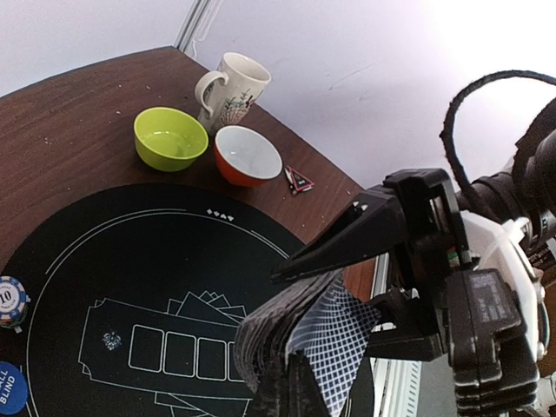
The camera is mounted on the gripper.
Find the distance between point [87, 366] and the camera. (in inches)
approx. 8.1 inches

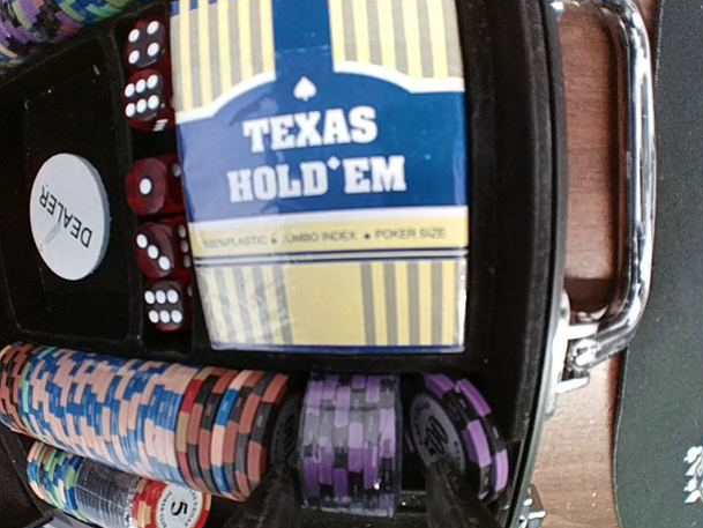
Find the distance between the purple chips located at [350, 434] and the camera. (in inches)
approx. 3.1 inches

